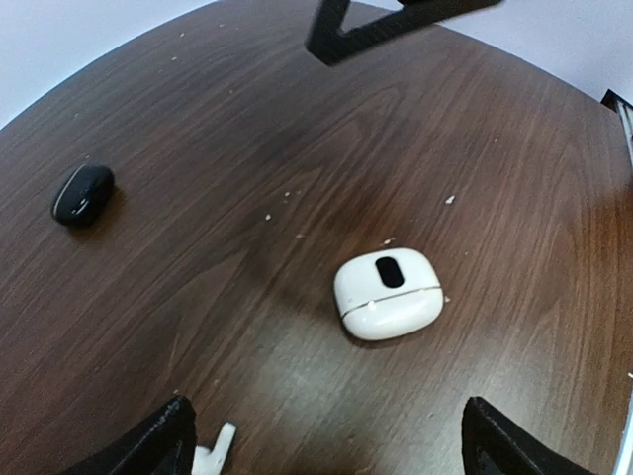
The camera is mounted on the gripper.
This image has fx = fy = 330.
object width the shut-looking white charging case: 2.1 in
